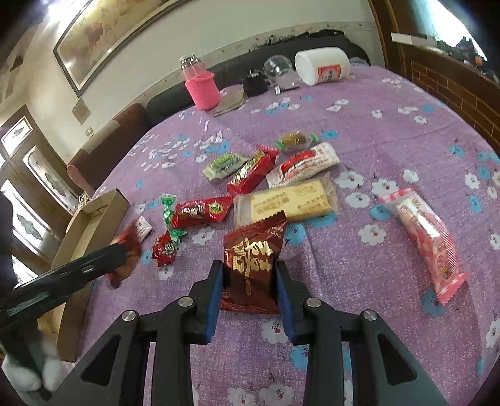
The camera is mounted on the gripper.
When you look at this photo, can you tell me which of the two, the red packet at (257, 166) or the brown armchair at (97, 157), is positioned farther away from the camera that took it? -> The brown armchair is the more distant one.
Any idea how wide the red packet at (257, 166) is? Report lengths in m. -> Something like 0.026 m.
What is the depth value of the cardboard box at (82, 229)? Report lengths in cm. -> Somewhere near 33.8 cm.
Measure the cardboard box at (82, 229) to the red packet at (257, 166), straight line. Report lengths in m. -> Looks like 0.443 m.
